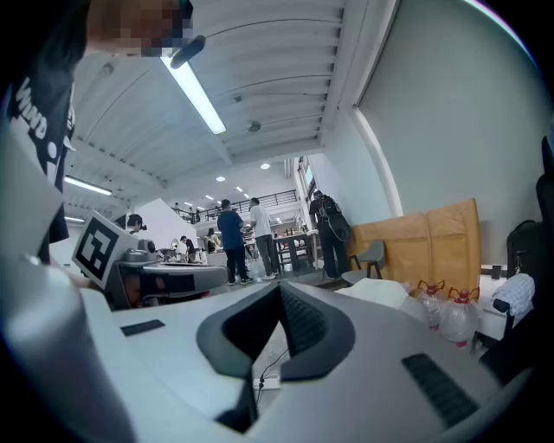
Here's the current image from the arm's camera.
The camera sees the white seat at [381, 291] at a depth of 0.77 metres.
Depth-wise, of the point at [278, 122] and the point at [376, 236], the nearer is the point at [376, 236].
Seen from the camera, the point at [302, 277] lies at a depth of 2.36 metres.
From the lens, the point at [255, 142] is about 2.34 metres away.
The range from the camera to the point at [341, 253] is 1.99 metres.
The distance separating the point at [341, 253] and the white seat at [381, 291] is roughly 1.25 metres.
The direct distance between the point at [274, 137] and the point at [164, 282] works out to 2.73 metres.
